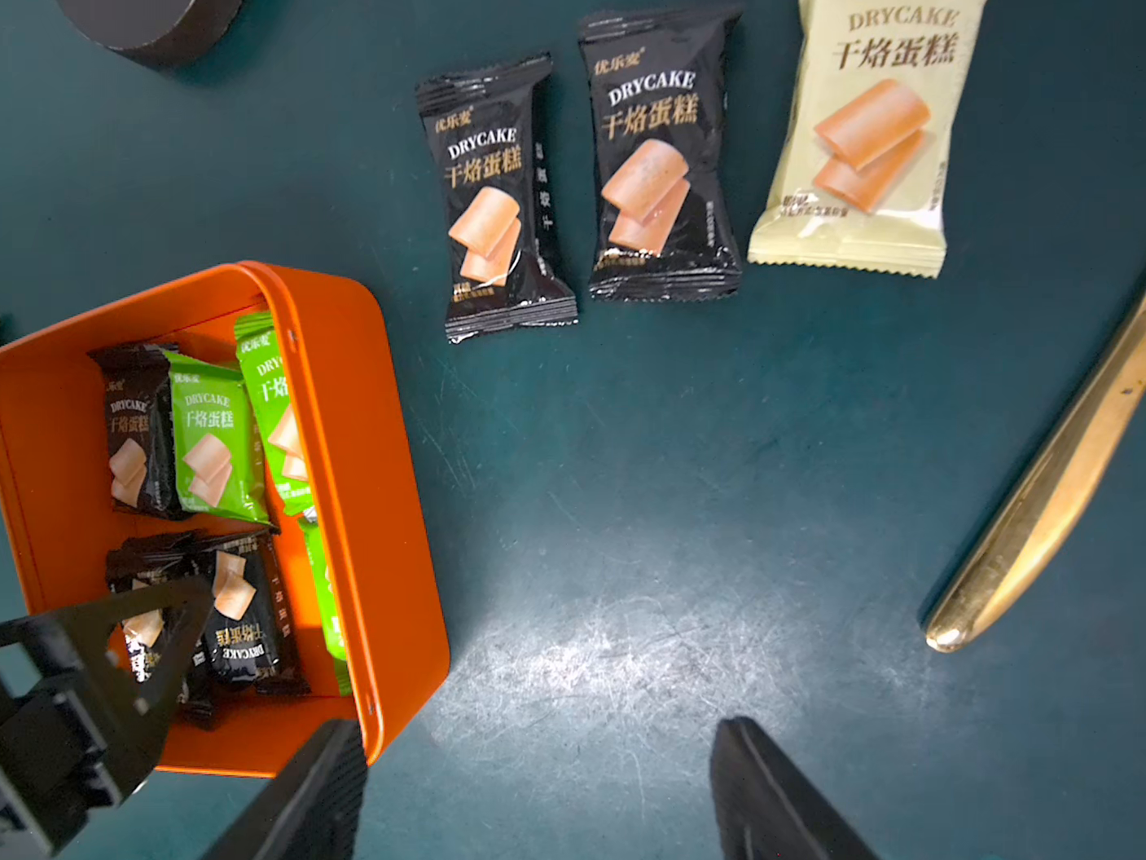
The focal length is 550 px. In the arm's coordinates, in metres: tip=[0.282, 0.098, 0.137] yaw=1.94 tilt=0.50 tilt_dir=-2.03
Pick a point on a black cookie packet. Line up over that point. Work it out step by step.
Black cookie packet: pixel (483, 104)
Spot straight below the gripper: (645, 556)
Gap right in the picture ≈ -0.060 m
Gap up in the picture ≈ 0.156 m
Picture right, in the arm's axes = (cos(yaw), sin(yaw)) = (cos(1.94), sin(1.94)) = (-0.361, 0.933)
Picture up, in the arm's axes = (-sin(yaw), cos(yaw)) = (-0.933, -0.361)
Move = gap right · picture right + gap up · picture up = -0.060 · (-0.361, 0.933) + 0.156 · (-0.933, -0.361) = (-0.124, -0.112) m
Target = tip + move = (0.282, 0.098) + (-0.124, -0.112) = (0.158, -0.014) m
Length of the move = √((-0.124)² + (-0.112)²) = 0.167 m
Already lined up (within 0.02 m)? 0.167 ≥ 0.02, so no
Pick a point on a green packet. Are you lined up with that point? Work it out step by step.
Green packet: pixel (211, 413)
Spot straight below the gripper: (645, 556)
Gap right in the picture ≈ -0.204 m
Gap up in the picture ≈ 0.050 m
Picture right, in the arm's axes = (cos(yaw), sin(yaw)) = (cos(1.94), sin(1.94)) = (-0.361, 0.933)
Picture up, in the arm's axes = (-sin(yaw), cos(yaw)) = (-0.933, -0.361)
Move = gap right · picture right + gap up · picture up = -0.204 · (-0.361, 0.933) + 0.050 · (-0.933, -0.361) = (0.027, -0.208) m
Target = tip + move = (0.282, 0.098) + (0.027, -0.208) = (0.309, -0.110) m
Length of the move = √(0.027² + (-0.208)²) = 0.210 m
Lined up (within 0.02 m)? 0.210 ≥ 0.02, so no
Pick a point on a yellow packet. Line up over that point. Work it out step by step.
Yellow packet: pixel (890, 23)
Spot straight below the gripper: (645, 556)
Gap right in the picture ≈ 0.067 m
Gap up in the picture ≈ 0.159 m
Picture right, in the arm's axes = (cos(yaw), sin(yaw)) = (cos(1.94), sin(1.94)) = (-0.361, 0.933)
Picture up, in the arm's axes = (-sin(yaw), cos(yaw)) = (-0.933, -0.361)
Move = gap right · picture right + gap up · picture up = 0.067 · (-0.361, 0.933) + 0.159 · (-0.933, -0.361) = (-0.173, 0.005) m
Target = tip + move = (0.282, 0.098) + (-0.173, 0.005) = (0.109, 0.103) m
Length of the move = √((-0.173)² + 0.005²) = 0.173 m
Already lined up (within 0.02 m)? 0.173 ≥ 0.02, so no
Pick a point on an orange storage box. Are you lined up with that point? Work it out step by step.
Orange storage box: pixel (37, 390)
Spot straight below the gripper: (645, 556)
Gap right in the picture ≈ -0.294 m
Gap up in the picture ≈ 0.059 m
Picture right, in the arm's axes = (cos(yaw), sin(yaw)) = (cos(1.94), sin(1.94)) = (-0.361, 0.933)
Picture up, in the arm's axes = (-sin(yaw), cos(yaw)) = (-0.933, -0.361)
Move = gap right · picture right + gap up · picture up = -0.294 · (-0.361, 0.933) + 0.059 · (-0.933, -0.361) = (0.051, -0.296) m
Target = tip + move = (0.282, 0.098) + (0.051, -0.296) = (0.333, -0.198) m
Length of the move = √(0.051² + (-0.296)²) = 0.300 m
Lined up (within 0.02 m)? 0.300 ≥ 0.02, so no
